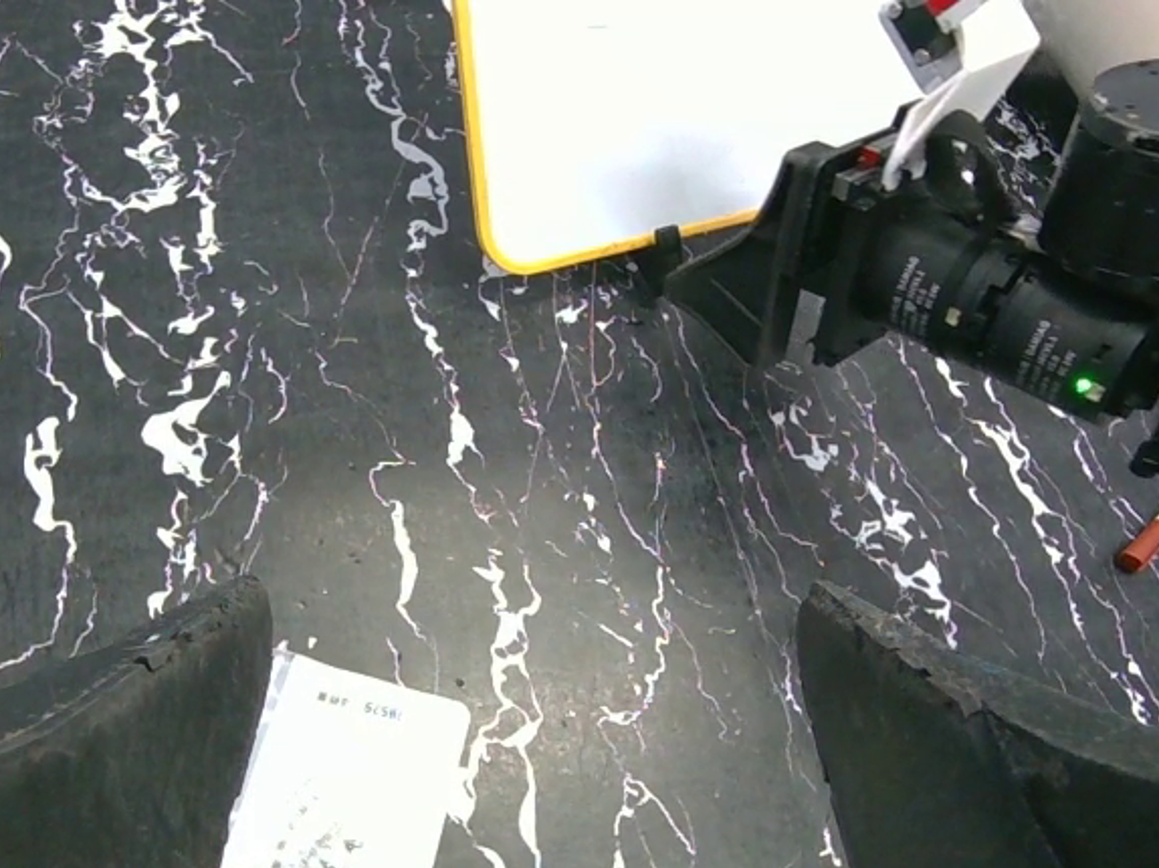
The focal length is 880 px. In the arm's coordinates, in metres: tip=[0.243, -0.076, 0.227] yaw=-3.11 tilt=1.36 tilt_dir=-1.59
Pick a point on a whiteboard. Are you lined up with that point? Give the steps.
Whiteboard: at (641, 99)
Going straight down, the gripper lands at: (393, 787)
Error right in the picture ~ 0.085 m
Error up in the picture ~ 0.313 m
Picture right, in the arm's axes = (cos(yaw), sin(yaw)) = (cos(-3.11), sin(-3.11)) = (-1.000, -0.032)
Picture up, in the arm's axes = (-sin(yaw), cos(yaw)) = (0.032, -1.000)
Move = error right * picture right + error up * picture up = 0.085 * (-1.000, -0.032) + 0.313 * (0.032, -1.000) = (-0.075, -0.316) m
New position = tip + move = (0.243, -0.076) + (-0.075, -0.316) = (0.168, -0.392) m
Distance to move = sqrt((-0.075)**2 + (-0.316)**2) = 0.325 m
Lined up (within 0.02 m)? 0.325 >= 0.02, so no
